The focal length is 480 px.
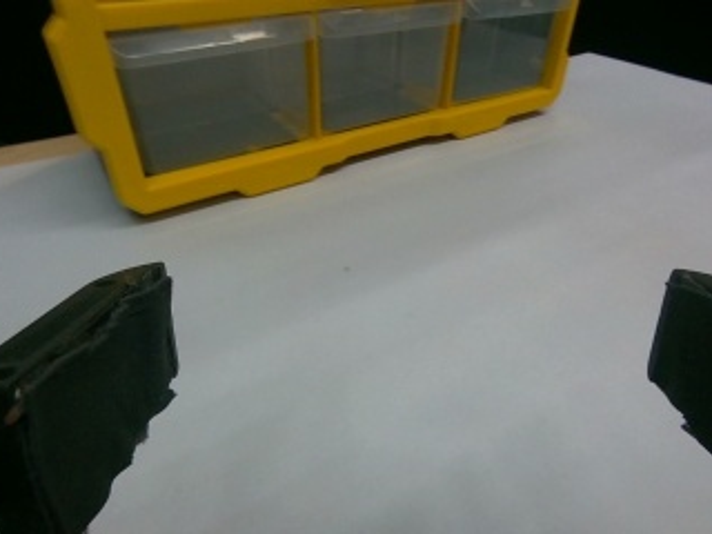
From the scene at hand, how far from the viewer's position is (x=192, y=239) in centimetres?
28.8

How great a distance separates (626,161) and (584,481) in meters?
0.30

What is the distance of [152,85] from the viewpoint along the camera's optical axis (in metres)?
0.27

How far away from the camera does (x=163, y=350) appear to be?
8.5cm

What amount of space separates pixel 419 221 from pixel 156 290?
24.0cm

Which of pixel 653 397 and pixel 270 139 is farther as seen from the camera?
pixel 270 139

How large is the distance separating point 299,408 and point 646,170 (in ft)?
1.09

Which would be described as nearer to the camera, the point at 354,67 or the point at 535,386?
the point at 535,386

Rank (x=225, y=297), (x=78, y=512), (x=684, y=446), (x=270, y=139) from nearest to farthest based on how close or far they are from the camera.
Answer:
(x=78, y=512), (x=684, y=446), (x=225, y=297), (x=270, y=139)

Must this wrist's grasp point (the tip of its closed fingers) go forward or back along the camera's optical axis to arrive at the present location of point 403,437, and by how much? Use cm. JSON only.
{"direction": "forward", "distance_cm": 7.4}

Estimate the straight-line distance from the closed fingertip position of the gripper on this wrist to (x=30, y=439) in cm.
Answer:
7.7

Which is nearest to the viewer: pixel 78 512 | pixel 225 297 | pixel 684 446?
pixel 78 512

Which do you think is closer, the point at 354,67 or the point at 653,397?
the point at 653,397

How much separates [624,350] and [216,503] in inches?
7.40

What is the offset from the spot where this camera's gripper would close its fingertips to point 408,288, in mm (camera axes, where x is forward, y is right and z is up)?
(143, 16, -4)

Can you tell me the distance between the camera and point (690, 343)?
78 mm

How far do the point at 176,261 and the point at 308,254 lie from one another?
7.3 centimetres

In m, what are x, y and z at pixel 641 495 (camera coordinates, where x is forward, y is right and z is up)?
(0.170, 0.103, -0.082)

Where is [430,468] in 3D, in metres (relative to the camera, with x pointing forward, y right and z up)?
(0.178, 0.028, -0.075)

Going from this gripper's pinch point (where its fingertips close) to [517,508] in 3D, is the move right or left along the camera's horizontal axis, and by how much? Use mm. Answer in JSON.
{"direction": "right", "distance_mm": 44}

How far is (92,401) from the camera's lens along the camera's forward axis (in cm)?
6.7

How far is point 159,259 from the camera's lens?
0.891 feet

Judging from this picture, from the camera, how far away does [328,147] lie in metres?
0.34

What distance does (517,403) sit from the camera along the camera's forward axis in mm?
200

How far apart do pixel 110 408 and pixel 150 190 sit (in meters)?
0.24

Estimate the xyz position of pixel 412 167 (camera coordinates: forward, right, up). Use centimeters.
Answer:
(36.5, 4.3, 7.5)

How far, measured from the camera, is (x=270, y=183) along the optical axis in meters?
0.33
